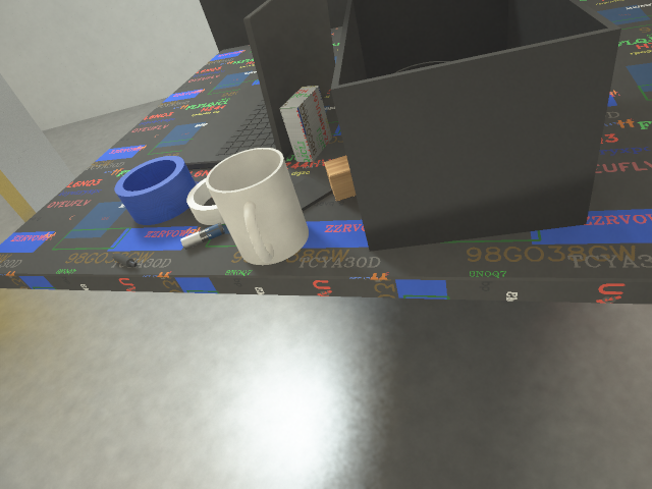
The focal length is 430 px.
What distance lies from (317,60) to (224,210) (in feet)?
1.342

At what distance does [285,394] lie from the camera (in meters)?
1.240

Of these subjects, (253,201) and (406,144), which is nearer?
(406,144)

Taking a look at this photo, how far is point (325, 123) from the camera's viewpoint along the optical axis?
0.625 meters

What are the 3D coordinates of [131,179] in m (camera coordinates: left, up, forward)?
(0.273, 0.091, 0.611)

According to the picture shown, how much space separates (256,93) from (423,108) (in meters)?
0.582

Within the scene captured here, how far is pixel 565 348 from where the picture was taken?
1140 mm

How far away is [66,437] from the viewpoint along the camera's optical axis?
1.312 m

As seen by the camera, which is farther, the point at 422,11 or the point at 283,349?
the point at 283,349

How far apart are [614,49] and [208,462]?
3.984 feet

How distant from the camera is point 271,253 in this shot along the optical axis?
43.4cm

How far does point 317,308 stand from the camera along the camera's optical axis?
146.1cm

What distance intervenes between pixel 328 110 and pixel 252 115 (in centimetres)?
13.7

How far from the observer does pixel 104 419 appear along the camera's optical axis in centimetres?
132.9

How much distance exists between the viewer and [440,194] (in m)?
0.388

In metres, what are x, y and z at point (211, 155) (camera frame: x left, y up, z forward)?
(0.179, 0.139, 0.678)

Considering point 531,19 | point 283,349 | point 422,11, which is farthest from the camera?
point 283,349

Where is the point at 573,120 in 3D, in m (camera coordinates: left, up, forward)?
(-0.190, 0.095, 0.334)

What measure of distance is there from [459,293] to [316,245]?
15.7 cm

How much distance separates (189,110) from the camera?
0.900 metres

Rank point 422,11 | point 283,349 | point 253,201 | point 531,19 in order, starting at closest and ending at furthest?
1. point 253,201
2. point 531,19
3. point 422,11
4. point 283,349

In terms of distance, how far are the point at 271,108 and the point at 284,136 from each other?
54mm
